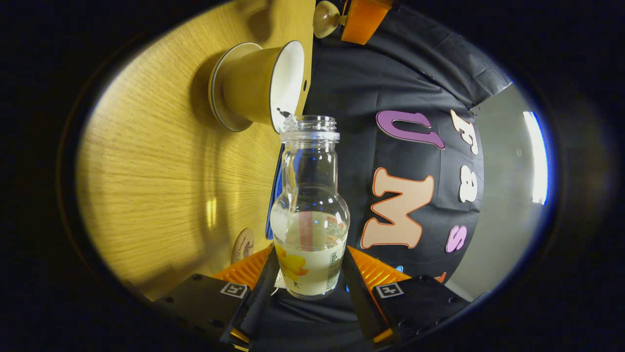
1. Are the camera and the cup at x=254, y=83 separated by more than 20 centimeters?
No.
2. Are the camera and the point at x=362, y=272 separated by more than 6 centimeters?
Yes.
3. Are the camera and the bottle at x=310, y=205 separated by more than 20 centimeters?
No.
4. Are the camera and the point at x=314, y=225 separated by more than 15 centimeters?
No.
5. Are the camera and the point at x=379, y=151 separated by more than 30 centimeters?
Yes.
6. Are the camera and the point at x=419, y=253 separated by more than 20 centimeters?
Yes.
